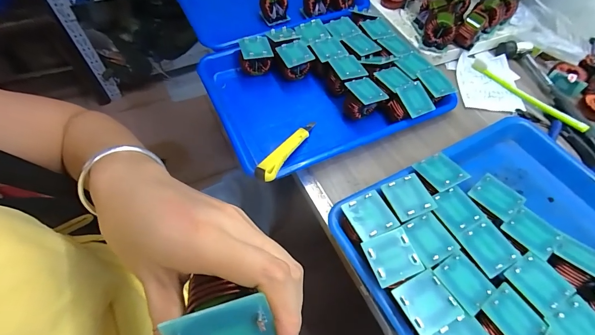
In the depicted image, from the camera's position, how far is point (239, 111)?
455 mm

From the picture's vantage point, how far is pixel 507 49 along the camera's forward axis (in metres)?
0.55

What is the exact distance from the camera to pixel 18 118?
25.7cm

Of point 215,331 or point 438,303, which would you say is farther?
point 438,303

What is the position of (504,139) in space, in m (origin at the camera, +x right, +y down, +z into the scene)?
(0.299, -0.041, 0.446)

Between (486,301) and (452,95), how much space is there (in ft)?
0.94

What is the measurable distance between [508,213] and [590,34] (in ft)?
1.48

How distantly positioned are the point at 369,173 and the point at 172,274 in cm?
29.9

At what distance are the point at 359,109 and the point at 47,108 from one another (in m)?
0.35

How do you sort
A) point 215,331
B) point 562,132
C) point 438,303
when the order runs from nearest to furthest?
point 215,331
point 438,303
point 562,132

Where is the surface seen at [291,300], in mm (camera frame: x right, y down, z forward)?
(-3, 58, 135)

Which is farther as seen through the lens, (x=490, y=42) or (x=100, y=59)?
(x=100, y=59)

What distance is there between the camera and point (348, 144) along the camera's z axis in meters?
0.40

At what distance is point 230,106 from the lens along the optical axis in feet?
1.51

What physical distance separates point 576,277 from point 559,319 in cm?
5.9

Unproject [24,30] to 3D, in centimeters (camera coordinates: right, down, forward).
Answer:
(-107.9, -54.2, 121.8)

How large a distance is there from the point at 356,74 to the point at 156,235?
0.38m

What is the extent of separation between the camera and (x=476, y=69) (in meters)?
0.54

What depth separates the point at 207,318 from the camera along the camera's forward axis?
13.2 cm

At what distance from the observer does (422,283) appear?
0.944 feet

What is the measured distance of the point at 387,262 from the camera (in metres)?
0.30

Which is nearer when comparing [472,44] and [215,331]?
[215,331]

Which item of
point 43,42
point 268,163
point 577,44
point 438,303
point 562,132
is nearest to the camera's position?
point 438,303
